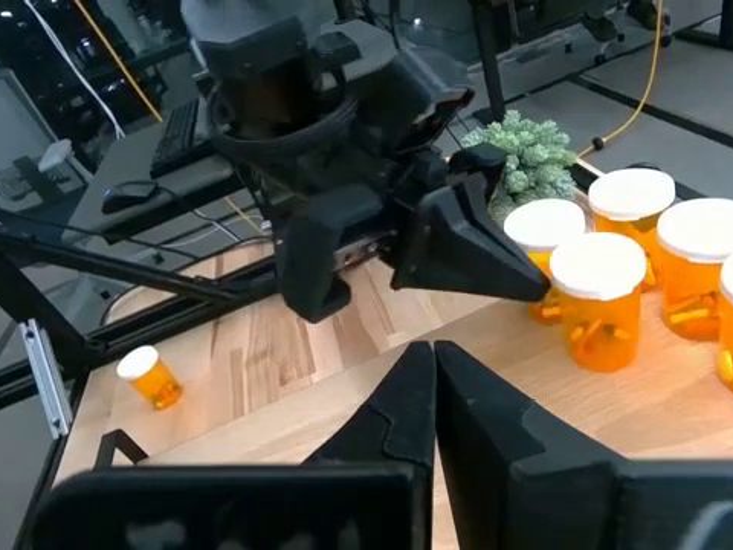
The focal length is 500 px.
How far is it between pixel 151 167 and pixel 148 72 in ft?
8.868

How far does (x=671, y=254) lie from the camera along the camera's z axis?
0.807ft

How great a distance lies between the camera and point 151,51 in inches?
130.92

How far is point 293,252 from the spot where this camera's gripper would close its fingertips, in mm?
144

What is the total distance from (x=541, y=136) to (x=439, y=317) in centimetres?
23.6

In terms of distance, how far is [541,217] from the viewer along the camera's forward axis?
290mm

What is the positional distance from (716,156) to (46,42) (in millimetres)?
3759

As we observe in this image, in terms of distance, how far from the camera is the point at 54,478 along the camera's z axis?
568 mm

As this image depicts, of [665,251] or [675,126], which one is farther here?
[675,126]

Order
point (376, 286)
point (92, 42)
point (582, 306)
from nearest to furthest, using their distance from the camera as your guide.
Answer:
point (582, 306) → point (376, 286) → point (92, 42)

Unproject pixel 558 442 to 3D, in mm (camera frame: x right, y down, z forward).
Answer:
(24, 21, 62)

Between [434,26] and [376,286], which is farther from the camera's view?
[434,26]

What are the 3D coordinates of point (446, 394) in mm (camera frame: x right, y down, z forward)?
(14, 20, 84)

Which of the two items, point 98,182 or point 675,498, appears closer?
point 675,498

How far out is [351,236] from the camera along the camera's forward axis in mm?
234

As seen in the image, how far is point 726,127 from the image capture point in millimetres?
2093

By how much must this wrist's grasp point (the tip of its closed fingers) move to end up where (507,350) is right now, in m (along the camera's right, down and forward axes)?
(0.072, 0.028, 0.196)

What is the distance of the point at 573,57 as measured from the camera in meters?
3.170

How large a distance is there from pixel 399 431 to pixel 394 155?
22.7cm

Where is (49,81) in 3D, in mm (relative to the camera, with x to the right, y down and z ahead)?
(-2006, -1226, 3223)

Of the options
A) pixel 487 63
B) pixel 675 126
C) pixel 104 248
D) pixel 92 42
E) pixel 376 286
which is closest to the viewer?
pixel 376 286

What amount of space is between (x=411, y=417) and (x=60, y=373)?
0.777m

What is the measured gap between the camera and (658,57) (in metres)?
2.851

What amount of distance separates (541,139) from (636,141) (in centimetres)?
206.8

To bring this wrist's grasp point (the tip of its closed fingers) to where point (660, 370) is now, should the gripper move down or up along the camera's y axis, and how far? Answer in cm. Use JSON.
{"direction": "down", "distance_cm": 3.3}

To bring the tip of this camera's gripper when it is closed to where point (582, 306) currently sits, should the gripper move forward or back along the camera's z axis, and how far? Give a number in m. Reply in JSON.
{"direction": "forward", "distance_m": 0.135}

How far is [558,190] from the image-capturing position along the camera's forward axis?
0.544 metres
